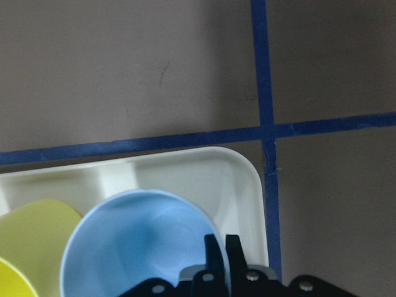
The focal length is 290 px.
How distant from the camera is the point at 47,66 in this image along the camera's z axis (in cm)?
20.4

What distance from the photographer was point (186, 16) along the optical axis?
196 millimetres

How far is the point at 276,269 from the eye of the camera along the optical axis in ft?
0.779

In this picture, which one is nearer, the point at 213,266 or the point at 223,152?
the point at 213,266

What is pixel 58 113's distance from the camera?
0.212 metres

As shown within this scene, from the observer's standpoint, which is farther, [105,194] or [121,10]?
[105,194]

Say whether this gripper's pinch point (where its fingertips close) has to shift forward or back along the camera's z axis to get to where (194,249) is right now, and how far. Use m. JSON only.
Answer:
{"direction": "forward", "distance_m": 0.044}

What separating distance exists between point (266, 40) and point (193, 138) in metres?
0.086

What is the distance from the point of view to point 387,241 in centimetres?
23.0

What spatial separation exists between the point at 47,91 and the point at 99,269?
0.427 feet

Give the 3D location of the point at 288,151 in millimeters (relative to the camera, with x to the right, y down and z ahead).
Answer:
(66, 2, 215)

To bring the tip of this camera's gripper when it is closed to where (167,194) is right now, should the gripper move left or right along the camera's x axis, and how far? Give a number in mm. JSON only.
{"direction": "left", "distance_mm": 31}

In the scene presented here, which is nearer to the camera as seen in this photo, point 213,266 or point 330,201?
point 213,266

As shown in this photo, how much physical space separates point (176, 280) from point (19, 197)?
138mm

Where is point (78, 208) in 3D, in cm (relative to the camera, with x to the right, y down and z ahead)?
(-9.5, 4.6, 22.5)

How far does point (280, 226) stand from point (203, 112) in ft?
0.358

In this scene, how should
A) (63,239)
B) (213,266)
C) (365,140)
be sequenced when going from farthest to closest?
(365,140) → (63,239) → (213,266)

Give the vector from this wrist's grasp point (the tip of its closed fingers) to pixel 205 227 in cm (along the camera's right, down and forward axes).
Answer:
(-0.9, -0.4, 3.7)

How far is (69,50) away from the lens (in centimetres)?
20.2

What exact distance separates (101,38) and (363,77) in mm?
186

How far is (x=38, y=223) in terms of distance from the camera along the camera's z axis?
0.596 ft

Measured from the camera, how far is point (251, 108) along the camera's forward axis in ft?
0.684

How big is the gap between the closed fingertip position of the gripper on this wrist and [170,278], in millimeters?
65

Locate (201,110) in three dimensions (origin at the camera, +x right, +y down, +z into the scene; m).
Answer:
(0.002, -0.029, 0.209)

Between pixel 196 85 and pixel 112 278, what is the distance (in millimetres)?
137

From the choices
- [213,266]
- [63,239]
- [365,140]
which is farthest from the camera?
[365,140]

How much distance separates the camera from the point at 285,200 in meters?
0.224
